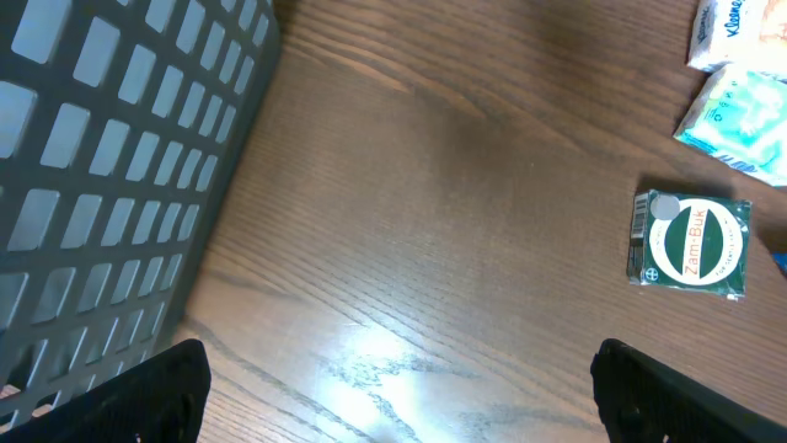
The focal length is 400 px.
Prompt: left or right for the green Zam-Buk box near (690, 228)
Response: Right.

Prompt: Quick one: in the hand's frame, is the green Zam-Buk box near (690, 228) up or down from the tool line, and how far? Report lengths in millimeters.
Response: Down 44 millimeters.

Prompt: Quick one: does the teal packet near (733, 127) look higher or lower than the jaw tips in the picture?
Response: Higher.

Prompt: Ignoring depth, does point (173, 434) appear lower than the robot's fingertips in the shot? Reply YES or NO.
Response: YES.

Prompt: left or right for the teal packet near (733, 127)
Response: Right.

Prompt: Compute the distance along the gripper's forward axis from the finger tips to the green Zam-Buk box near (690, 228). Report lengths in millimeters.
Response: 158 millimeters.

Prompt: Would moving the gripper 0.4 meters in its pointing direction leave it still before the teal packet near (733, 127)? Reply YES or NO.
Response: NO.

